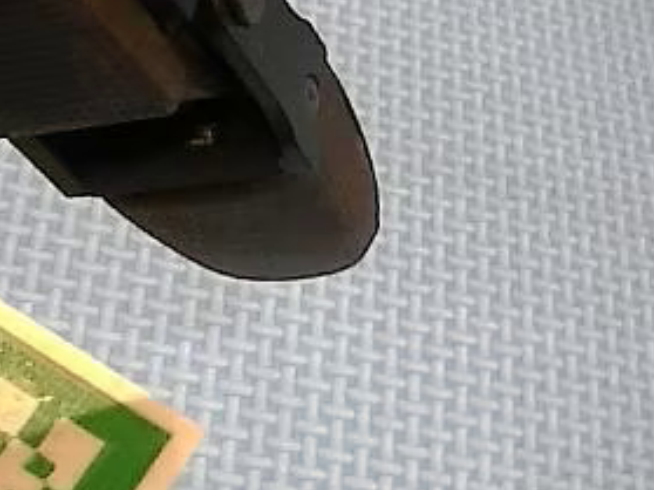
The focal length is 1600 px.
Q1. Estimate how far from the lens the spot at <383, 188> is. Report lengths in cm. Round it. Reply in plain English.
A1. Somewhere near 26 cm.

Q2. Estimate the distance from the camera to the spot at <90, 62>. Report lengths in cm. Round it. Reply in plain English.
A2. I'd say 12 cm.

Q3. I'm checking: the spot at <127, 155> further than 18 cm from the camera? Yes or no?
A3. no

Q4. Compute the depth of the spot at <92, 484> in camera coordinates. Report lengths in cm. Round it. Reply in plain English.
A4. Looks like 17 cm.

Q5. The spot at <200, 303> is how far from the camera, in cm? Round it. Reply in plain English.
A5. The camera is 23 cm from the spot at <200, 303>.

Q6. Let me know the depth of the spot at <467, 33>. Report lengths in cm. Round it. Reply in plain English.
A6. It's roughly 29 cm from the lens.

